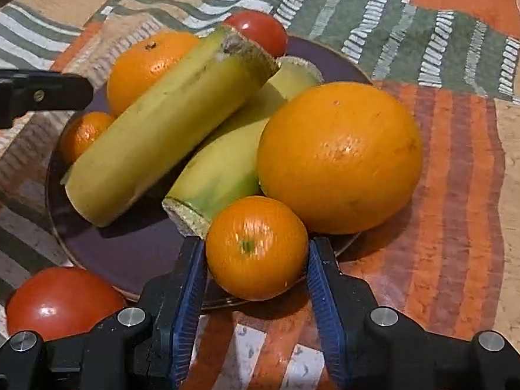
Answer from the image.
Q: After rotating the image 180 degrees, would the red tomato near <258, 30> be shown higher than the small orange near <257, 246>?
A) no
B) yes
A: A
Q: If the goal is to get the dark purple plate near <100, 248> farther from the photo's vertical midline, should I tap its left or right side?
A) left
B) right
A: B
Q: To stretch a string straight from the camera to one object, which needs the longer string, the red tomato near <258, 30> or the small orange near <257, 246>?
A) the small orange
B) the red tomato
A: B
